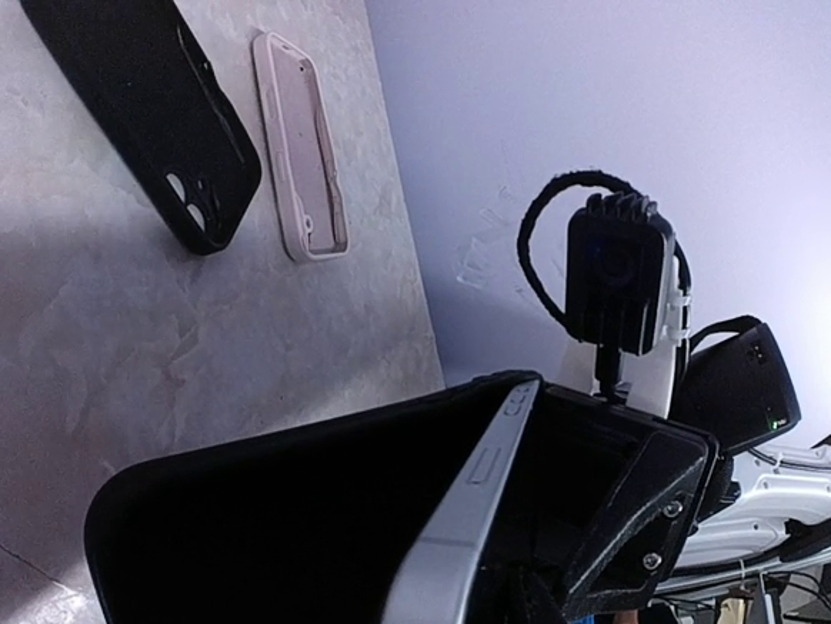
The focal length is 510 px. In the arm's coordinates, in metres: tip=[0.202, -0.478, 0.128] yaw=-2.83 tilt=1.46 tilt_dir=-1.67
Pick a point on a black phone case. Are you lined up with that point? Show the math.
Black phone case: at (132, 57)
Spot straight below the gripper: (99, 577)
Offset right in the image ≈ -0.097 m, after correcting for the viewing angle (in raw pixels, the point is right of the landing spot)
Offset up in the image ≈ 0.169 m
Image right, in the arm's axes = (cos(yaw), sin(yaw)) = (cos(-2.83), sin(-2.83)) = (-0.952, -0.307)
Image up, in the arm's axes = (-sin(yaw), cos(yaw)) = (0.307, -0.952)
Move = offset right · image right + offset up · image up = -0.097 · (-0.952, -0.307) + 0.169 · (0.307, -0.952) = (0.144, -0.131) m
Goal = tip + move = (0.202, -0.478) + (0.144, -0.131) = (0.346, -0.609) m
Length of the move = √(0.144² + (-0.131)²) = 0.195 m
Lined up (within 0.02 m)? 0.195 ≥ 0.02, so no
